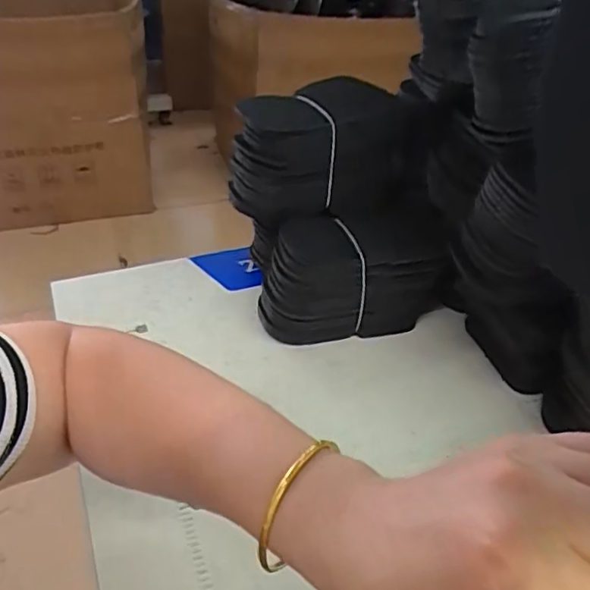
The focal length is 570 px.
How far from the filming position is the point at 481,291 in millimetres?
467

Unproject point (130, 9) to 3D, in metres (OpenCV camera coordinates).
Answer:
(-0.520, -0.900, 1.810)

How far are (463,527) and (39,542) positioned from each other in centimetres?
118.3

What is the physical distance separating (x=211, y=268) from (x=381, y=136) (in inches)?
8.97

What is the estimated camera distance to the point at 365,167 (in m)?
0.537

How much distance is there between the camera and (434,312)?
0.590m

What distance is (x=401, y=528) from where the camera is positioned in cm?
18.8

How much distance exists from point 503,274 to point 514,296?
0.022 meters

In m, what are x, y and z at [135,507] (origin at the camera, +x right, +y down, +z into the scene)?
(-0.111, 0.148, 0.398)

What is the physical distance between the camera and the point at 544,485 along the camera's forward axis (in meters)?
0.172

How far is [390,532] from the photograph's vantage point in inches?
7.52

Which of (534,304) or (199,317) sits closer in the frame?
(534,304)

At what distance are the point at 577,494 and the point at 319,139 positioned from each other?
0.372 metres

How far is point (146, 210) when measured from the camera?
2.136 m

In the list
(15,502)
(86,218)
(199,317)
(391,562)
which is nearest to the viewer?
(391,562)

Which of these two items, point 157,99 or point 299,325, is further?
point 157,99

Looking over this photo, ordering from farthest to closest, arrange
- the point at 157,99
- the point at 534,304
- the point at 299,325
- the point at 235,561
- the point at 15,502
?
the point at 157,99, the point at 15,502, the point at 299,325, the point at 534,304, the point at 235,561

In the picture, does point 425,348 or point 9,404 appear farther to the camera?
point 425,348

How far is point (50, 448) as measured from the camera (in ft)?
1.032

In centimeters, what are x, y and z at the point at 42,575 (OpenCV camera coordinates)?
(-49.3, 55.0, 112.4)

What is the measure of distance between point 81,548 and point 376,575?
1.134m

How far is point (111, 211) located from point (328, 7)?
1.081 m

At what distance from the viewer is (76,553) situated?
3.739 feet
